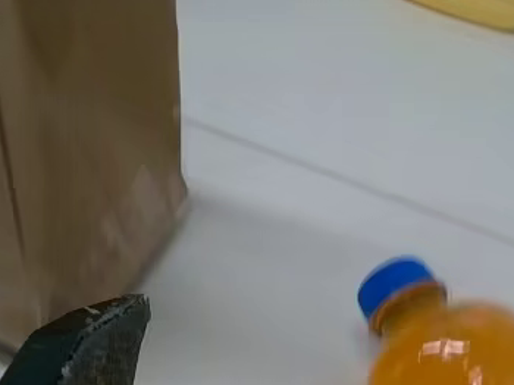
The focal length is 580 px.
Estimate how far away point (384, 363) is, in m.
0.19
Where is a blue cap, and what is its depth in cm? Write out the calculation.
Location: (404, 272)
Endpoints: (358, 301), (424, 266)
Span in the image = sqrt((424 - 358)**2 + (301 - 266)**2) = 75 px
Real span ~ 2.7 cm
Depth = focal length * real span / span in the image = 580 * 2.7 / 75 = 20.9 cm
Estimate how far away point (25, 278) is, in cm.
17.1
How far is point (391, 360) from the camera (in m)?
0.19
